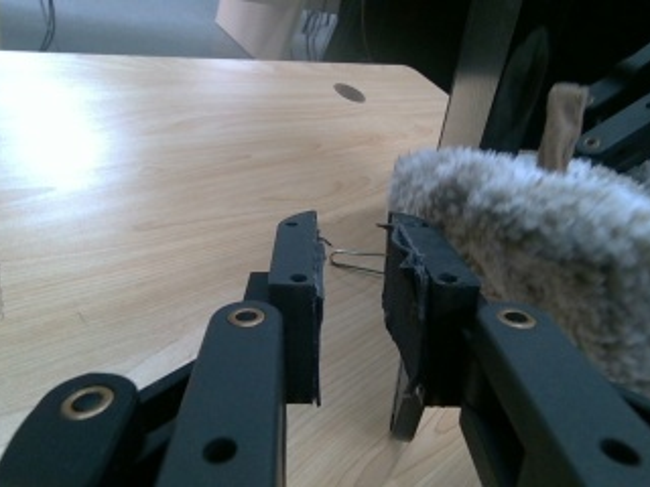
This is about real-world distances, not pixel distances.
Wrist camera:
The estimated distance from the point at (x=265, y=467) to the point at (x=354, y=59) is 163 centimetres.
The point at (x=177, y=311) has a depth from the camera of 27 centimetres.
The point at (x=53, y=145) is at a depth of 33 centimetres.
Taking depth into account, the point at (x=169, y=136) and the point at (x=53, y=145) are 10 centimetres apart.
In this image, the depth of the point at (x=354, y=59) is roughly 153 centimetres.
